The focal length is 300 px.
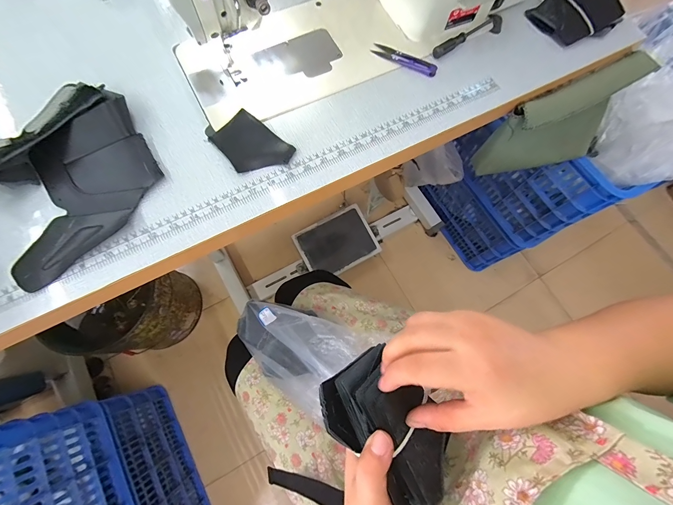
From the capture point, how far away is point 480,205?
903 millimetres

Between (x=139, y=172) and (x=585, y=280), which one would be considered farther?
(x=585, y=280)

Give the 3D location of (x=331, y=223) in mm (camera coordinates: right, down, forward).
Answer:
(-20, -104, 1066)

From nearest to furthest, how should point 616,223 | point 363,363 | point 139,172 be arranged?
point 363,363 → point 139,172 → point 616,223

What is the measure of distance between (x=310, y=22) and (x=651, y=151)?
25.20 inches

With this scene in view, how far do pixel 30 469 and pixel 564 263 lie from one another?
190.5 centimetres

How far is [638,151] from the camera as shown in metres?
0.554

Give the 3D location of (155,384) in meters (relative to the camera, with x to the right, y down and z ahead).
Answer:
(-0.585, 0.427, 0.958)

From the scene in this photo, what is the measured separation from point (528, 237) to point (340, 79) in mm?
689

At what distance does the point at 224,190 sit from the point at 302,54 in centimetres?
24.3

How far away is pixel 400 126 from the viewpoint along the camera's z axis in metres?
0.408

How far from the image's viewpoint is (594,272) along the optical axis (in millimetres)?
1380

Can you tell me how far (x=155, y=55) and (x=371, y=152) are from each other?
0.350 m

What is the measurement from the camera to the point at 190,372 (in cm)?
99.4

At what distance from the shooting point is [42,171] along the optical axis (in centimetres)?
36.1

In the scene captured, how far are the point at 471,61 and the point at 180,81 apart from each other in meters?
0.442

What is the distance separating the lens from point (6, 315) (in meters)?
0.318

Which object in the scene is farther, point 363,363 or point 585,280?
point 585,280

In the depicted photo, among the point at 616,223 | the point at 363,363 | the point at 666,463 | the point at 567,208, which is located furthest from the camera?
the point at 616,223

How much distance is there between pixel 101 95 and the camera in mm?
377

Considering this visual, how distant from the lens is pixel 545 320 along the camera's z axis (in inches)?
42.76

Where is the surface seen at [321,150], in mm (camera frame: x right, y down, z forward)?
(-20, -136, 393)

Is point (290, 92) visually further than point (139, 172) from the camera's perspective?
Yes
